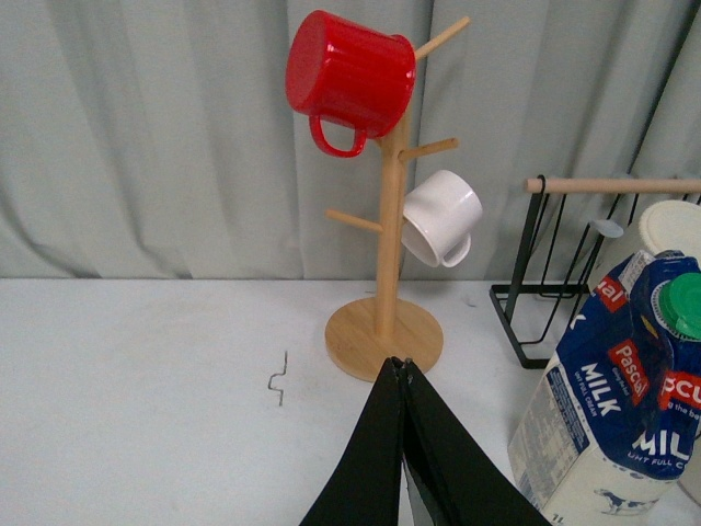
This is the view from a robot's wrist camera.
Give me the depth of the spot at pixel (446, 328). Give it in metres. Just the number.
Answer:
0.495
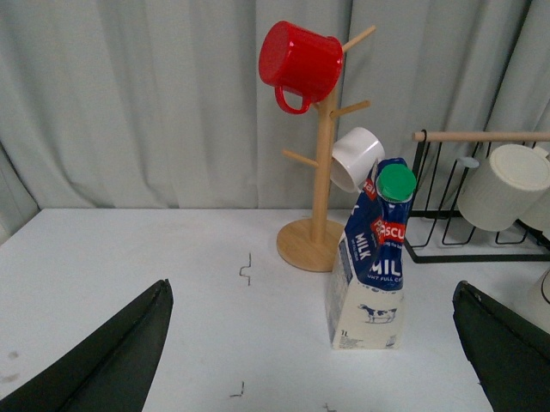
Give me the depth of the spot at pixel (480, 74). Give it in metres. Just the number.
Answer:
0.481
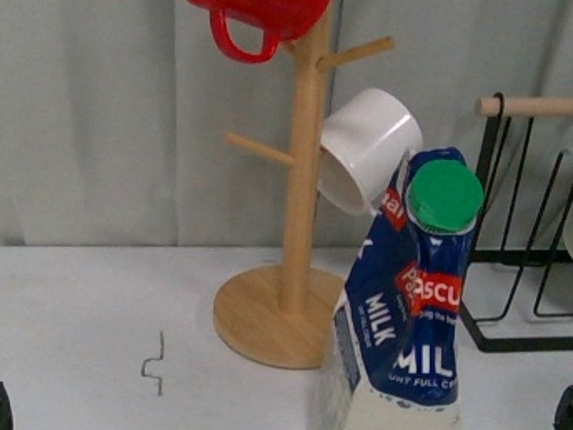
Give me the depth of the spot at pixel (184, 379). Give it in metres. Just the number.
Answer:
0.469
